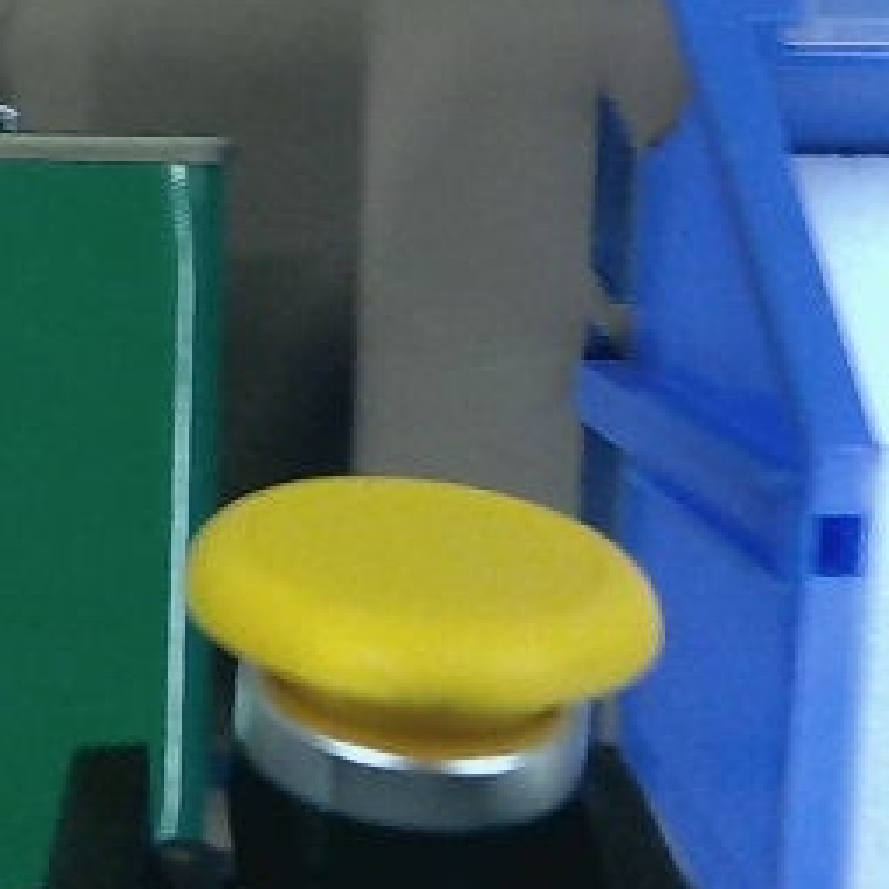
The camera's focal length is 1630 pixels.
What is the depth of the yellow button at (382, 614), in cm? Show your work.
Physical span ~ 4.1 cm
Opposite edges: (194, 614), (656, 614)
Span in the image = 656 - 194 = 462 px
Distance = focal length * physical span / span in the image = 1630 * 4.1 / 462 = 14.5 cm
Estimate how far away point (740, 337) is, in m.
0.312
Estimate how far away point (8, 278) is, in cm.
32.0
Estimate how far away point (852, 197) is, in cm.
36.9
